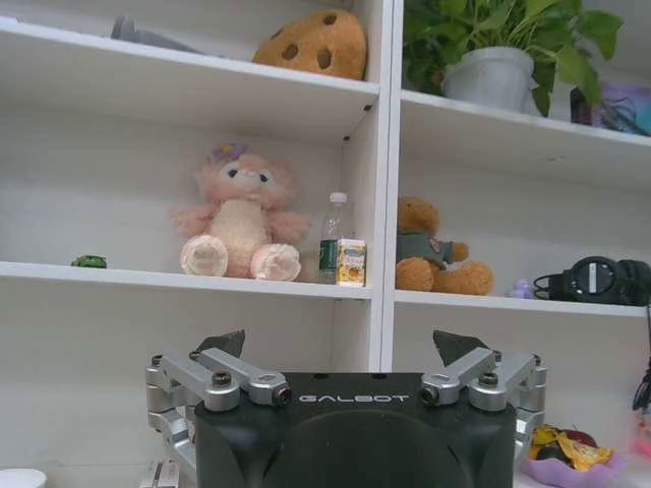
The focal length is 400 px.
What's the depth of the spot at (80, 60) in this frame (centimeters)? Digits only.
61.5
How far away does the spot at (434, 214) sit from the point where this was shot (centimeters)? Digits only.
80.7
Say how far the spot at (427, 20) is from the spot at (464, 110). In centimeters, please. Digits only.
22.9
Q: distance between the spot at (80, 60) and the spot at (434, 214) (centimeters)? Digits only.
67.3
Work out how far the spot at (464, 110) is from the camera's viewpoint. In centimeters, please. Digits only.
71.0
How far from the camera would you say the spot at (340, 68) is (centimeters)? Digits only.
73.7
How far does the camera sit from the spot at (133, 73) (centimeters)? Digits only.
64.6
I want to know how far the spot at (133, 73) is from the spot at (340, 68). In centimeters, please. Digits only.
35.6
